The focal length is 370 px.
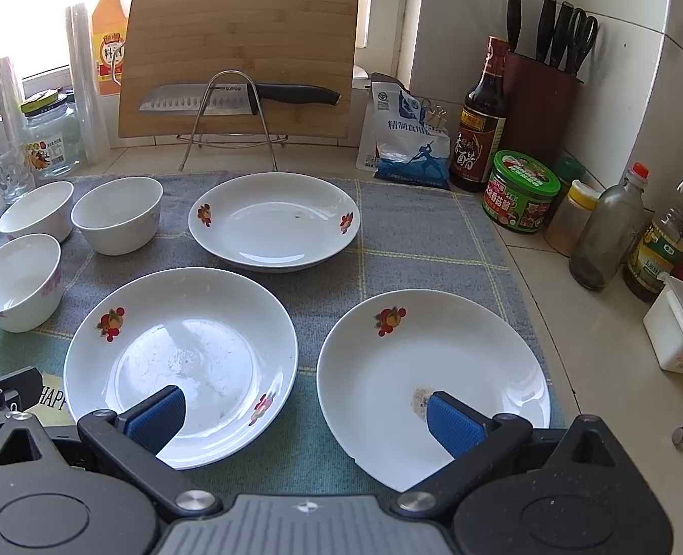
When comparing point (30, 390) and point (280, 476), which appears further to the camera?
point (280, 476)

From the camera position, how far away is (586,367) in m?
0.310

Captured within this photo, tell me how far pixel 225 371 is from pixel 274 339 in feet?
0.147

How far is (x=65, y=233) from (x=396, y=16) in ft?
2.051

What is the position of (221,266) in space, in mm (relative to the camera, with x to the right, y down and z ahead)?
(-118, -11, 354)

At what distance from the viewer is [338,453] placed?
0.230 meters

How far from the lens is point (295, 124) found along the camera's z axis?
1.626 feet

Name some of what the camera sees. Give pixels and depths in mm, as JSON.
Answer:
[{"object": "far-middle bowl", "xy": [117, 214], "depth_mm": 378}, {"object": "near-middle plate", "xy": [180, 358], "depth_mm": 265}]

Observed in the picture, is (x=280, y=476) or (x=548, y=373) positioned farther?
(x=548, y=373)

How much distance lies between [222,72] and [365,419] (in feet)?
1.505

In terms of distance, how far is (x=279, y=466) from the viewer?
0.715 ft

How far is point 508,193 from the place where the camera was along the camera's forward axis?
1.474 feet

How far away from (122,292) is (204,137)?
0.407 metres

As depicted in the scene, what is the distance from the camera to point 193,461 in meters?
0.189

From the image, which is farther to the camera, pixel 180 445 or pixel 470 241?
pixel 470 241

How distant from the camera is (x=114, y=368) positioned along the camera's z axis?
0.246m

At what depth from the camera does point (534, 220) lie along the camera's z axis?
45.7 cm

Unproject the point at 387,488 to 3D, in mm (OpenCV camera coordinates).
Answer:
(33, 135, 213)
